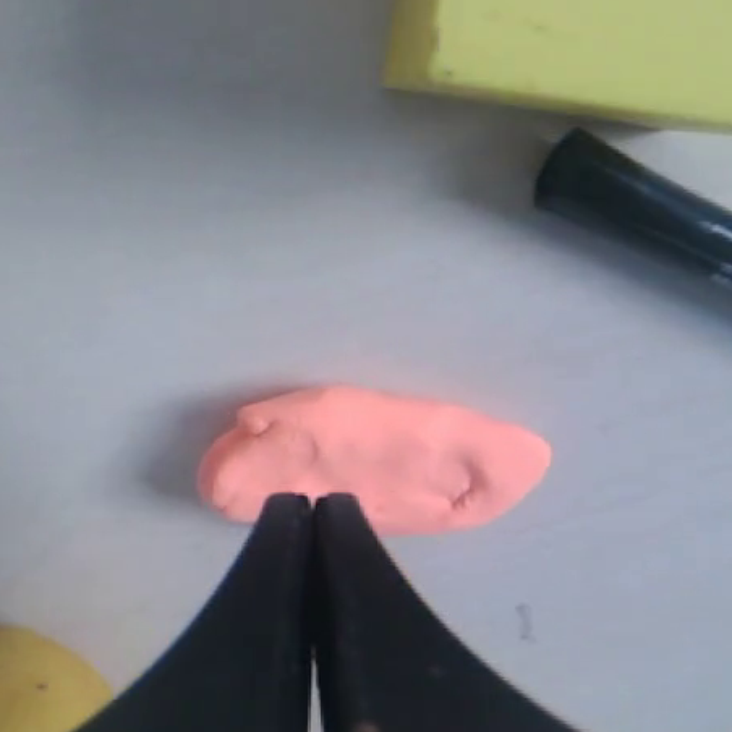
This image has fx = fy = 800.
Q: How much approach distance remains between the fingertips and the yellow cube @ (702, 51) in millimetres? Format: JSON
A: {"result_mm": 10}
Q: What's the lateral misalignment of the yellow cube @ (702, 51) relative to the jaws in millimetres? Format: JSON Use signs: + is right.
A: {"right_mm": 50}
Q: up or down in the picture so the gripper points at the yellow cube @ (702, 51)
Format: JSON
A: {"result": "up"}
